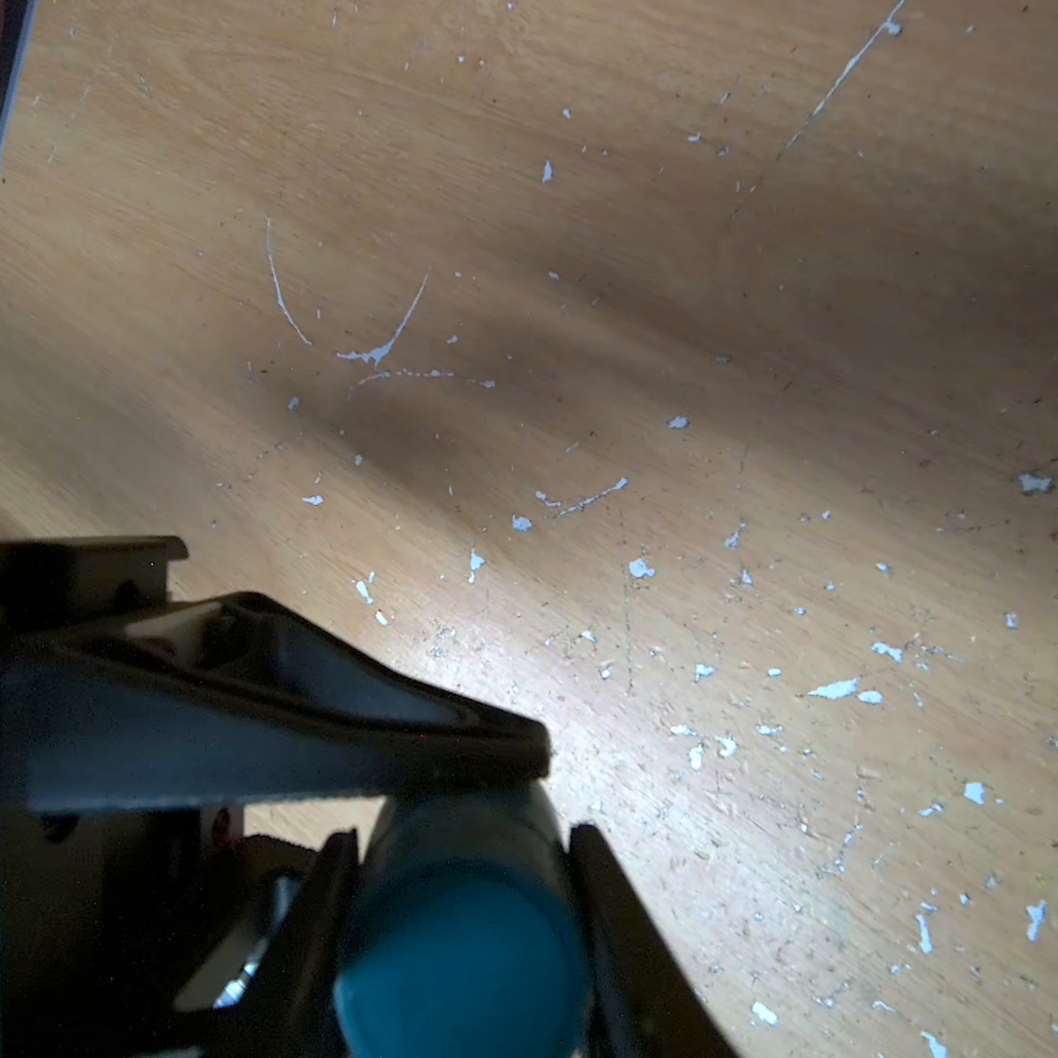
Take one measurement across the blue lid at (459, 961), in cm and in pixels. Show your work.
True size ~ 2.8 cm
Opposite edges: (341, 961), (584, 961)
Apparent size = 584 - 341 = 243 px
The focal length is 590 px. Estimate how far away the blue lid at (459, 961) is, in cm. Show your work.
Distance from the camera = focal length * true size / apparent size = 590 * 2.8 / 243 = 6.8 cm
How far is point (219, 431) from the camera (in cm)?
31.1
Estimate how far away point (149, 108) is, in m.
0.33
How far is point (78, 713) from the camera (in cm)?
8.3
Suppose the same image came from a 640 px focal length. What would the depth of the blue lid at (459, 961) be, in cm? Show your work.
Distance from the camera = focal length * true size / apparent size = 640 * 2.8 / 243 = 7.4 cm
